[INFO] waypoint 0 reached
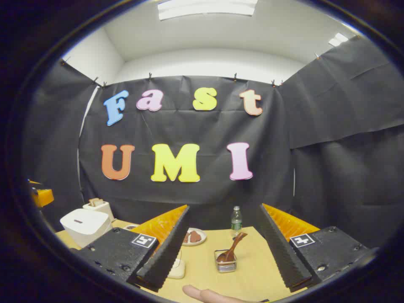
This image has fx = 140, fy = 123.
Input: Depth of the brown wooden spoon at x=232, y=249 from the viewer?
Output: Estimated at 14.7 inches.
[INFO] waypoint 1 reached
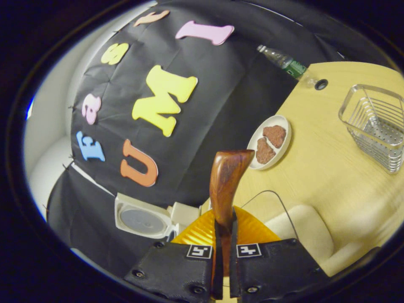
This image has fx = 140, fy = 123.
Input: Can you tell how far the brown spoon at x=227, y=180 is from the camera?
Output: Depth: 3.7 inches.
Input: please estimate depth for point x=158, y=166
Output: It's 30.9 inches away.
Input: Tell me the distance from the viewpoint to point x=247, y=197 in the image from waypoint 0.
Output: Point x=247, y=197 in the image from waypoint 0 sits about 35.5 inches away.
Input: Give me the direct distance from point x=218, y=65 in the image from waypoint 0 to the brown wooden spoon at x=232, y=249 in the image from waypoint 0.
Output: I get 70.5 inches.
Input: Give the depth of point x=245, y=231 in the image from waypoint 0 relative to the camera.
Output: Looks like 27.1 inches.
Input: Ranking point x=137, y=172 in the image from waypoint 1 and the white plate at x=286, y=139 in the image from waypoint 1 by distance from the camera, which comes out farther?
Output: That would be point x=137, y=172 in the image from waypoint 1.
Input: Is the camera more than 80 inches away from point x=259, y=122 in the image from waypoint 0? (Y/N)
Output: N
